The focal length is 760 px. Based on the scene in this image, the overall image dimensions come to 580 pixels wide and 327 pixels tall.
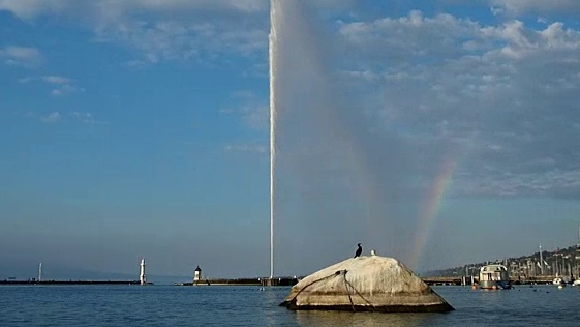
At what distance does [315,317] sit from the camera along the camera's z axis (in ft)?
181

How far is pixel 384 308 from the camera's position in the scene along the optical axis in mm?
58367

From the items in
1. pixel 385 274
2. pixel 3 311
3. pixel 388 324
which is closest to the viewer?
pixel 388 324

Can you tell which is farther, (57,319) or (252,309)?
(252,309)

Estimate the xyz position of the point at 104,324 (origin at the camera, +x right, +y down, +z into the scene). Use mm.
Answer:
(-12928, 11249, 53251)

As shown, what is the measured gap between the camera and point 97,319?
59.5 m

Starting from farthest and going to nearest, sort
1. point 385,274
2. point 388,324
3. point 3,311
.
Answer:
point 3,311 > point 385,274 > point 388,324

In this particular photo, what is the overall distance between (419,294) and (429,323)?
9.72 meters

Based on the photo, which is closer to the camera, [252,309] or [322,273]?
[322,273]

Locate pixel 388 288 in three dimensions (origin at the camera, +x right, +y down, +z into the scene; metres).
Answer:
(7.56, 9.60, 58.29)

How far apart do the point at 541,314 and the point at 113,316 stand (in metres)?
36.3

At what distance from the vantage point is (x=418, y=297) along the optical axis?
59259 mm

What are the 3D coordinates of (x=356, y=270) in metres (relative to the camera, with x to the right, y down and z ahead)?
(5.13, 8.31, 58.72)

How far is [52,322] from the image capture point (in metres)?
55.5

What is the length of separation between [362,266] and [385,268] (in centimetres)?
183

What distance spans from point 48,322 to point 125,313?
1507cm

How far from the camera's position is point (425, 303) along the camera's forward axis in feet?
197

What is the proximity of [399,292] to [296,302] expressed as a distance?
1052cm

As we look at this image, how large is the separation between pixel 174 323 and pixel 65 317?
13.3 metres

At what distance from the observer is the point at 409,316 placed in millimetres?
55032

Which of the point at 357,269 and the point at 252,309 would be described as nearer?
the point at 357,269

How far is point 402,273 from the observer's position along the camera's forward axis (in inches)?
2312

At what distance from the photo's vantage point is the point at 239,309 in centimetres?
7457
